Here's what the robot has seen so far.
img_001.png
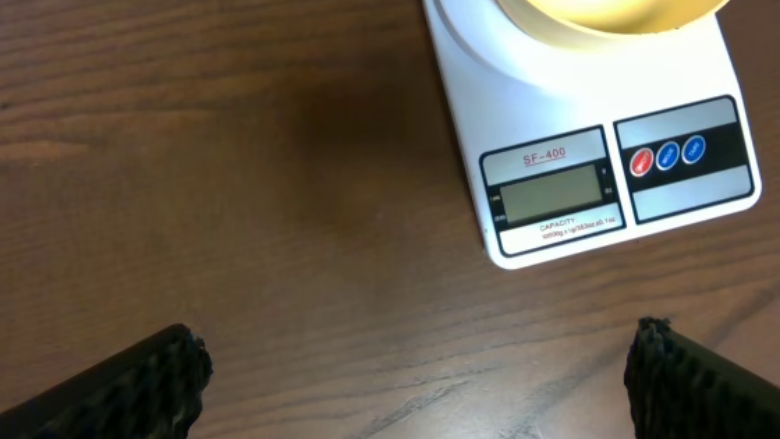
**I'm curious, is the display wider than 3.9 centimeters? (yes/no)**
no

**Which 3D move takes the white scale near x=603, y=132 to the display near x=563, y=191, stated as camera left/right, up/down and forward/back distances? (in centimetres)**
2.1 to the left, 3.0 down and 0.1 back

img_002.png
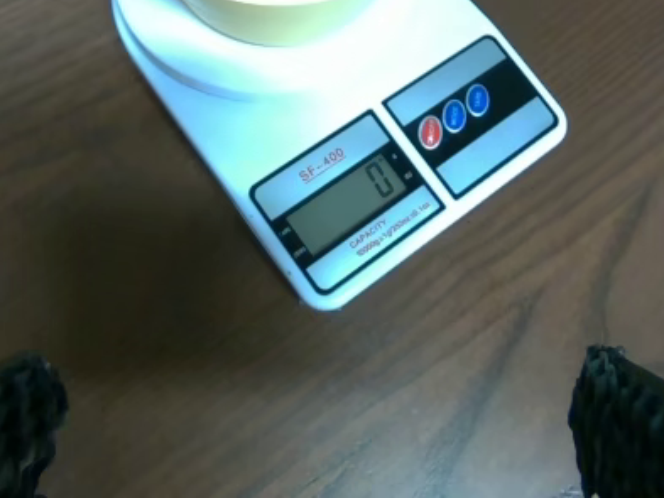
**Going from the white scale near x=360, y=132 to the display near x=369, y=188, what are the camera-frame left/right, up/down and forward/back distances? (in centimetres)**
0.3 to the right, 2.5 down and 0.6 back

